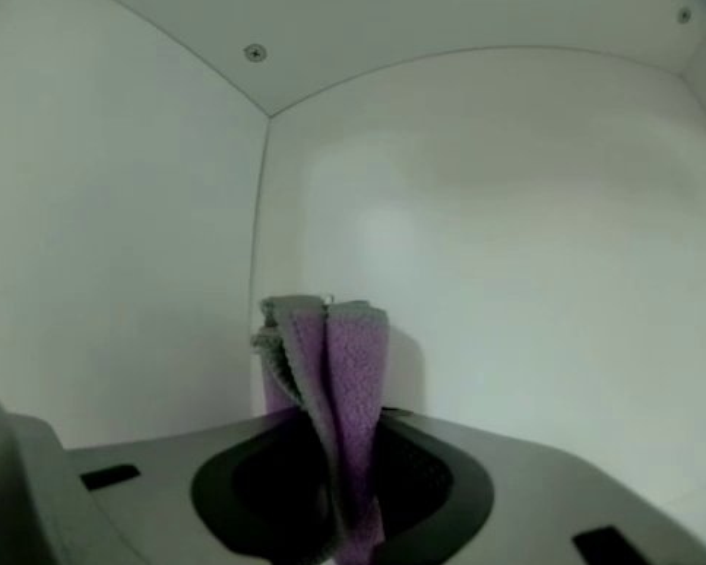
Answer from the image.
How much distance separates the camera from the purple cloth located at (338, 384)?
about 8.7 centimeters

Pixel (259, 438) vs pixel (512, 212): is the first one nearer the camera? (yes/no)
yes

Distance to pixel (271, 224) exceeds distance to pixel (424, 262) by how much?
about 4.8 centimeters

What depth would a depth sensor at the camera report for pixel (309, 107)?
about 16.3 centimeters

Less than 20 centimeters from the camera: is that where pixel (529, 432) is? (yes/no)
yes

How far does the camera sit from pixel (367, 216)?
about 13.0 centimeters

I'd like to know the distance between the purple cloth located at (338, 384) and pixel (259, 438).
about 3.8 centimeters

